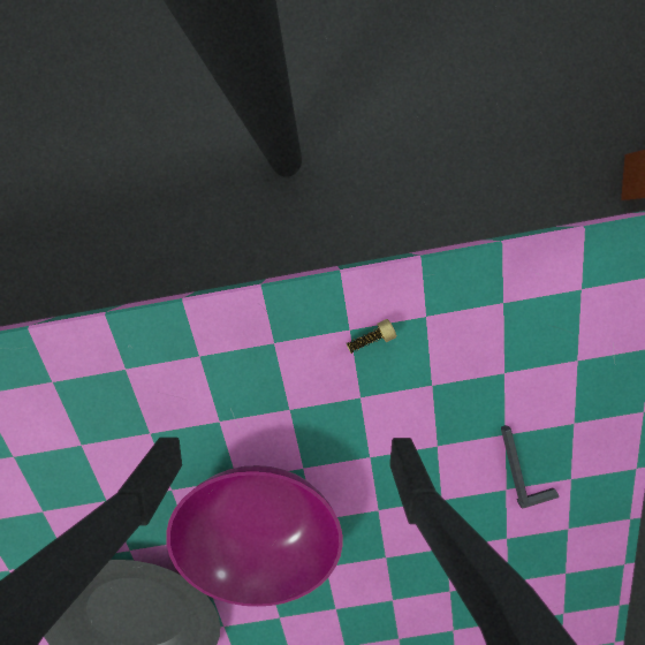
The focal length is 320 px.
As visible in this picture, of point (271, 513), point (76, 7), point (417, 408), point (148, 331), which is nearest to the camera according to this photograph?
point (148, 331)

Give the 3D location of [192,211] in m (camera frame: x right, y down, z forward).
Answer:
(-0.379, -0.325, 0.922)

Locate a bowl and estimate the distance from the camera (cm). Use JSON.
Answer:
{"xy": [255, 537], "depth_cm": 28.8}

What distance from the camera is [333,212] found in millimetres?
933

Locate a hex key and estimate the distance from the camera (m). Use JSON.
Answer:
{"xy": [518, 477], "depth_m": 0.273}

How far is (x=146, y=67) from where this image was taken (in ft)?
2.70

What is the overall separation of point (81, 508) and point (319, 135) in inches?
36.68

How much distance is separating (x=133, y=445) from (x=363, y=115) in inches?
37.05

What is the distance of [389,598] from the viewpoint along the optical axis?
0.32 m

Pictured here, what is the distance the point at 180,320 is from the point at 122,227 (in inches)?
35.10

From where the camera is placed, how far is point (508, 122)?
2.887 feet

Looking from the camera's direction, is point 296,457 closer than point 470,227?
Yes

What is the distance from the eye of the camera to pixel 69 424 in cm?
25.5

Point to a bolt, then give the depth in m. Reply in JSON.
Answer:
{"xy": [373, 335], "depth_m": 0.229}

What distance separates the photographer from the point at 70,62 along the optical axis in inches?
32.09

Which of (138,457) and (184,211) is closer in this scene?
(138,457)

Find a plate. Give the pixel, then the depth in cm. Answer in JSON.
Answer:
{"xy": [137, 609], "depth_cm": 30.9}

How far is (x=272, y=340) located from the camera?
0.24 metres

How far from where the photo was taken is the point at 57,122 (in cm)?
85.1

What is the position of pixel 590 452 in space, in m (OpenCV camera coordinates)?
(0.235, 0.114, 0.276)

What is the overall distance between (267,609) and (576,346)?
380 millimetres
